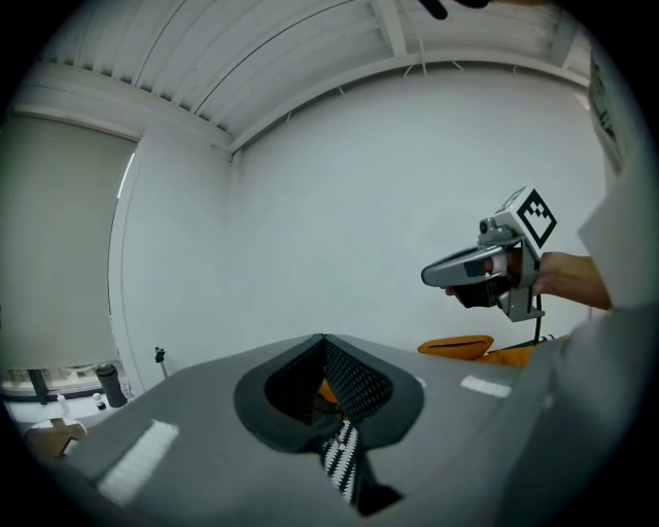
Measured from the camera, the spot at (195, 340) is 101 cm away.
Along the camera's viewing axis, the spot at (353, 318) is 95 cm out.
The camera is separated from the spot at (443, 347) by 56 cm.
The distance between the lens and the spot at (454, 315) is 71 cm.
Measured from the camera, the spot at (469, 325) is 67 cm away.
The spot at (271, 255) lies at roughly 126 cm from the camera.
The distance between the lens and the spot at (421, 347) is 63 cm.
